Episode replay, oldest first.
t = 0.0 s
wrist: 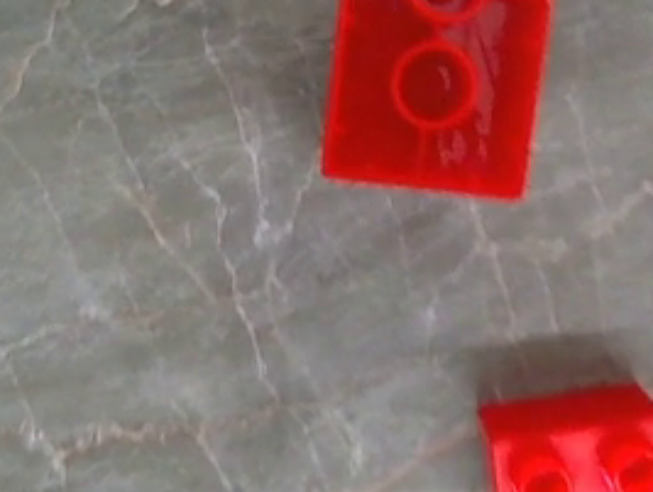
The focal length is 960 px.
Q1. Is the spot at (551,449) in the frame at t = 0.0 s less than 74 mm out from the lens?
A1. No.

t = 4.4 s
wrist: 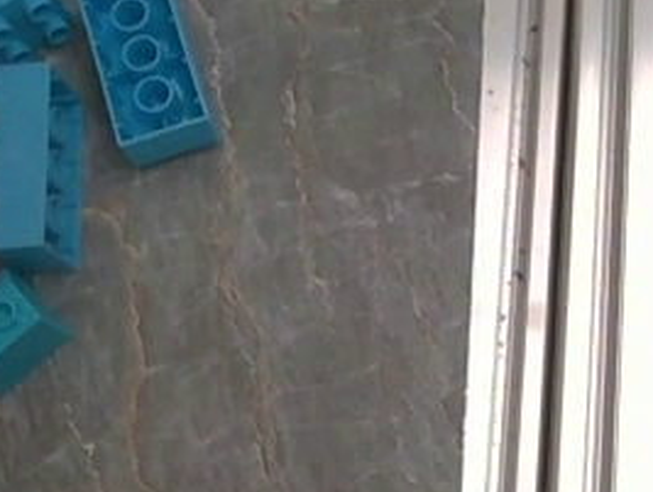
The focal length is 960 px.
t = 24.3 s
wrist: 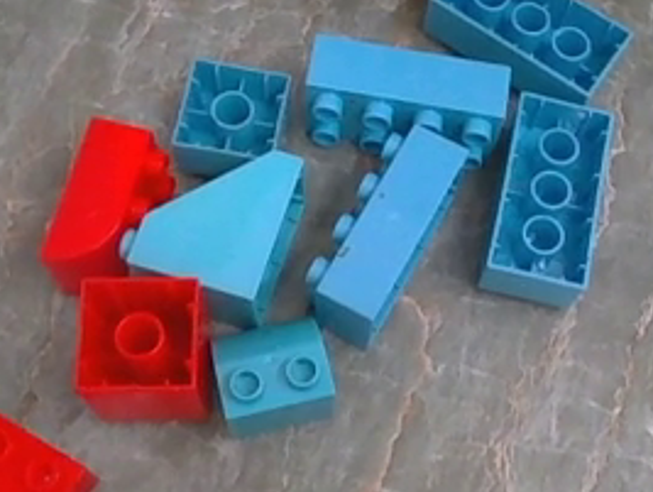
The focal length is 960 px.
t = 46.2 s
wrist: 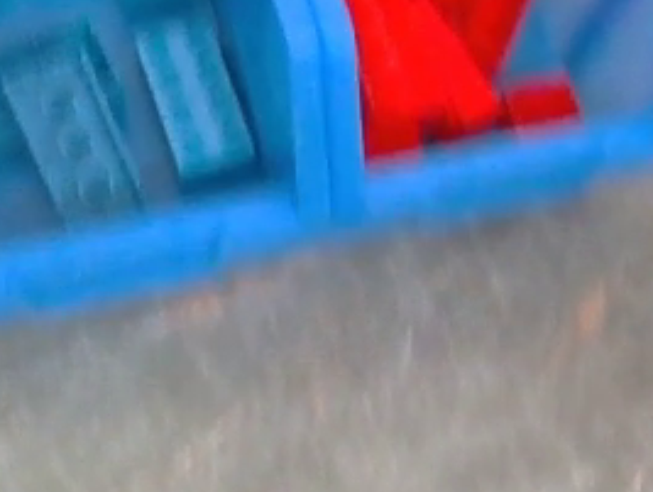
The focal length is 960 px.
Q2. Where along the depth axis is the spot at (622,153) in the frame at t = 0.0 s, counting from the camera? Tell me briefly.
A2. It's roughly 170 mm from the lens.

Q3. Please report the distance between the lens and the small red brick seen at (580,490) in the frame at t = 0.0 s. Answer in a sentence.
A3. The small red brick seen at (580,490) in the frame at t = 0.0 s sits about 161 mm away.

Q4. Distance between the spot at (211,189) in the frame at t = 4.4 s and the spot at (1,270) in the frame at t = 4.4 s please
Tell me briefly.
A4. roughly 77 mm

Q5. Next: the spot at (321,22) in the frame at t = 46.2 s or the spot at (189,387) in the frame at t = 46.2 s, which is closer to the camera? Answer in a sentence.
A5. That would be the spot at (321,22) in the frame at t = 46.2 s.

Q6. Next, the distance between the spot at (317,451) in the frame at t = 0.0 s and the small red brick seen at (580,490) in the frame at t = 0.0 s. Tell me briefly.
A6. Approximately 50 mm.

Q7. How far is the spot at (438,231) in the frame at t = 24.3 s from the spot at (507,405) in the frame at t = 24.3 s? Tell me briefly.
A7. Just about 62 mm.

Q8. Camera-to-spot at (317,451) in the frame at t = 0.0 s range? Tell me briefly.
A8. That's 180 mm.

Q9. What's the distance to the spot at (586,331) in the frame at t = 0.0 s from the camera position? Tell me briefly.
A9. Somewhere near 176 mm.

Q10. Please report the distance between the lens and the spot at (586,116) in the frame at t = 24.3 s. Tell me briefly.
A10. It's about 309 mm away.

